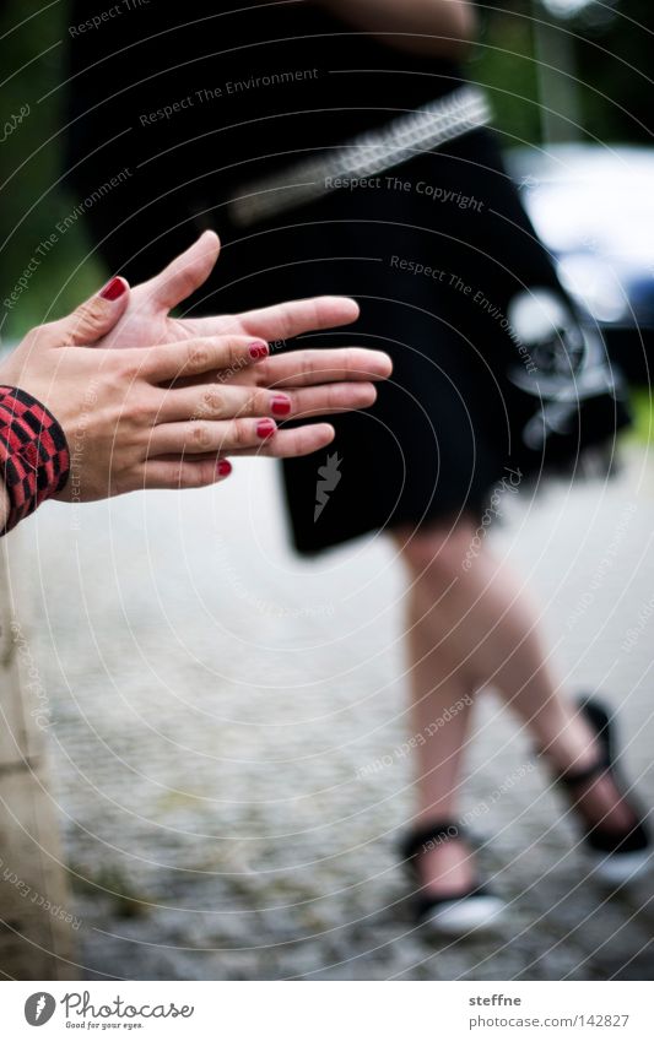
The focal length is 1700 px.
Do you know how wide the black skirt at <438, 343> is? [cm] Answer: around 38.0cm
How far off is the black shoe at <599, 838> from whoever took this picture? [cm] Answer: around 191.9cm
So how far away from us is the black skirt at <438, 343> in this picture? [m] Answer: around 1.839m
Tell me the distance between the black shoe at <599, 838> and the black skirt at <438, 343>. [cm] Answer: around 58.6cm
